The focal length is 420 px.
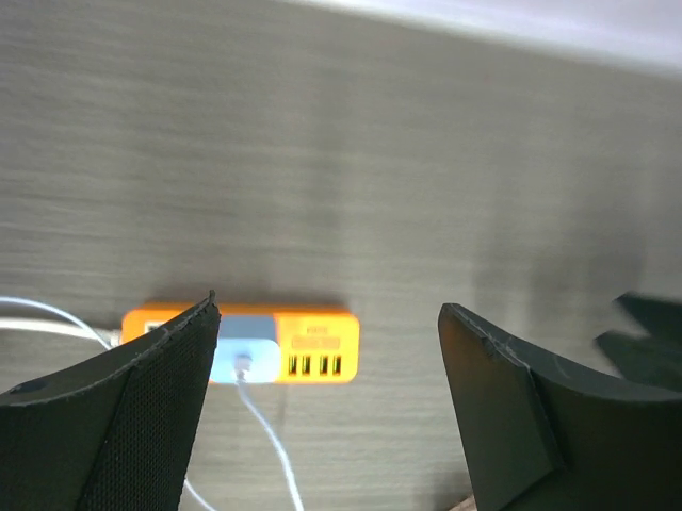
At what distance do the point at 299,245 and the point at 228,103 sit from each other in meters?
0.116

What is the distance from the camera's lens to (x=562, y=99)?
1.143 ft

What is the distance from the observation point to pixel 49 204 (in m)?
0.288

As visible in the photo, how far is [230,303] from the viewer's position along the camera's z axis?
31.2 cm

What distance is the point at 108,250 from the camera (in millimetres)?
296

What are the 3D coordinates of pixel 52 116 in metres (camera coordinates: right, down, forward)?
(-0.200, -0.098, 0.286)

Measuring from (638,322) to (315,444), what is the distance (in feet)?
0.884

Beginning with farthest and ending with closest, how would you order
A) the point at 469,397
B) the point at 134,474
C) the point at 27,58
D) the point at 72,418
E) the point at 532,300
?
the point at 532,300 → the point at 27,58 → the point at 469,397 → the point at 134,474 → the point at 72,418

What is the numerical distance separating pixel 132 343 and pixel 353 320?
0.206m

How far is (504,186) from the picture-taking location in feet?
1.128

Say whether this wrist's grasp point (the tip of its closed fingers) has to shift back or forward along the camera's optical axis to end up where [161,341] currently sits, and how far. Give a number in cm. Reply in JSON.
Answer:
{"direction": "back", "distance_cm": 4.6}

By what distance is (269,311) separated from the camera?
30.1 cm

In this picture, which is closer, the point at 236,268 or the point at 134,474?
the point at 134,474

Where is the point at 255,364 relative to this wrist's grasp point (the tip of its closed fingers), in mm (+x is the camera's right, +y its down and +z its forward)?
(-47, 44, 95)

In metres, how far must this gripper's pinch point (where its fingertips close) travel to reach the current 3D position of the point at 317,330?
0.148

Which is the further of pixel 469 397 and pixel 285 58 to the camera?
pixel 285 58

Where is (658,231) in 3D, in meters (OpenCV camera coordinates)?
(0.283, -0.024, 0.371)

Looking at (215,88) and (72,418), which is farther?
(215,88)

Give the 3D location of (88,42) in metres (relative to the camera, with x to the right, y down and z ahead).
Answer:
(-0.176, -0.150, 0.287)

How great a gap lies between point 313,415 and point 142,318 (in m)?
0.148

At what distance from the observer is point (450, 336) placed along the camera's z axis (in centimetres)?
13.5

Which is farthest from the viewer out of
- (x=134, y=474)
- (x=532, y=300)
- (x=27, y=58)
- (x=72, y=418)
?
(x=532, y=300)

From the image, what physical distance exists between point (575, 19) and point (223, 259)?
12.92 inches

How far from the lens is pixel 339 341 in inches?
11.68

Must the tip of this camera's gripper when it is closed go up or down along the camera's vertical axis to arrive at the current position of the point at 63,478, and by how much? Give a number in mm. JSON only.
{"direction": "down", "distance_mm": 16}

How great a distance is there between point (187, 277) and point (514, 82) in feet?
0.991

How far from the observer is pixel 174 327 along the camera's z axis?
0.114 m
